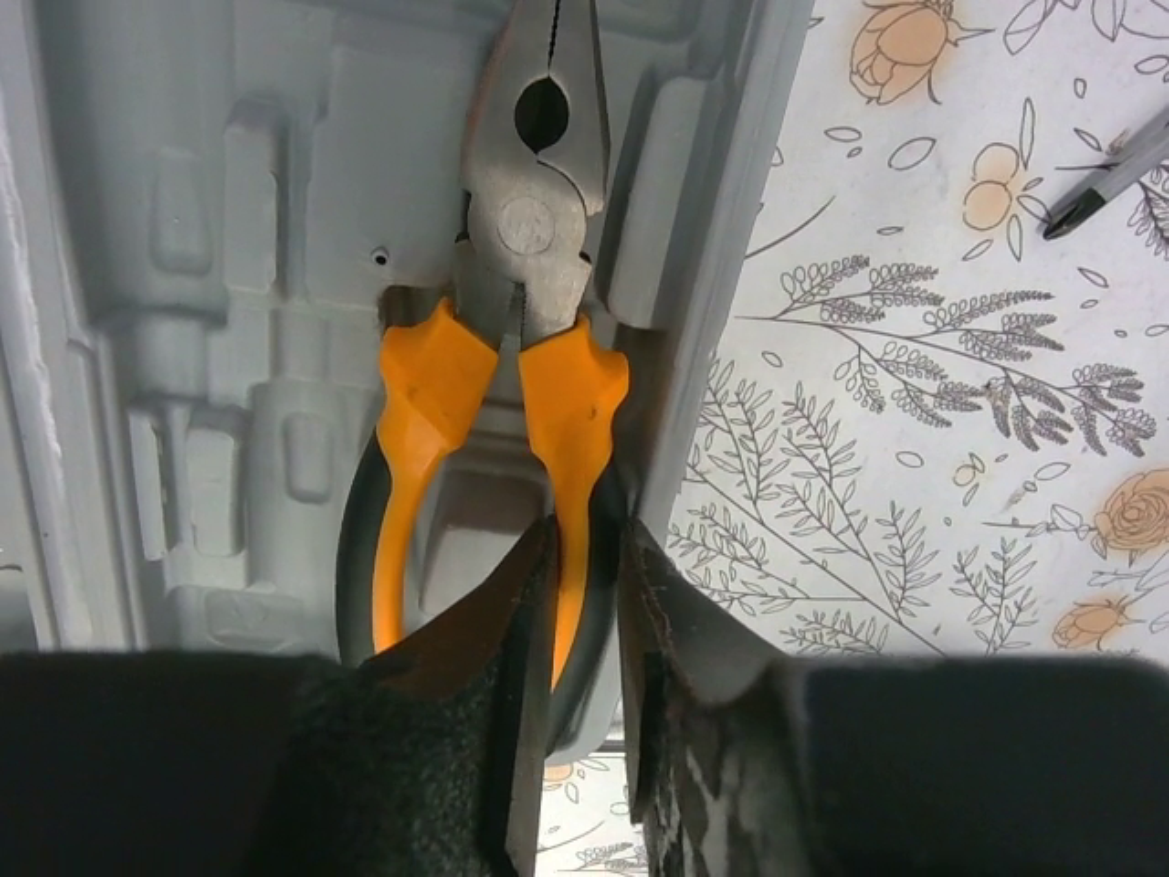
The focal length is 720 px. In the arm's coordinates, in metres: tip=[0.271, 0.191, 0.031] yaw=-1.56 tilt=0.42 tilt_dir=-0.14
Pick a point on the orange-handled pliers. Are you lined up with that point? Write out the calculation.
Orange-handled pliers: at (537, 123)
Spot straight below the gripper: (587, 536)
Gap right in the image ≈ -0.007 m
Gap up in the image ≈ 0.079 m
Image right, in the arm's axes = (cos(yaw), sin(yaw)) = (cos(-1.56), sin(-1.56)) = (0.011, -1.000)
Image up, in the arm's axes = (-sin(yaw), cos(yaw)) = (1.000, 0.011)
Move = gap right * image right + gap up * image up = -0.007 * (0.011, -1.000) + 0.079 * (1.000, 0.011) = (0.079, 0.008) m
Target = tip + move = (0.271, 0.191) + (0.079, 0.008) = (0.350, 0.199) m
Length of the move = sqrt(0.079^2 + 0.008^2) = 0.079 m
Lined up (within 0.02 m)? 0.079 >= 0.02, so no
